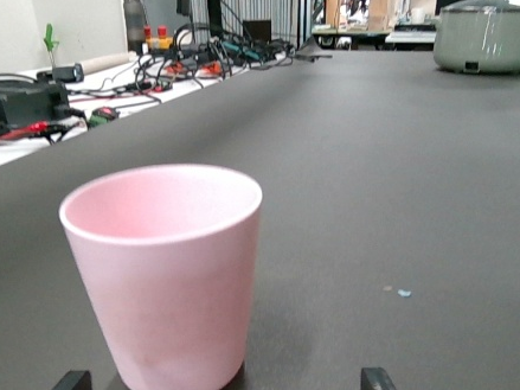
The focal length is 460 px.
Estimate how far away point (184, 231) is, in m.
0.209
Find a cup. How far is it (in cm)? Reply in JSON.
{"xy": [164, 279], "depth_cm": 15.2}
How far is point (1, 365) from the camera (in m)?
0.212
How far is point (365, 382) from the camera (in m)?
0.143
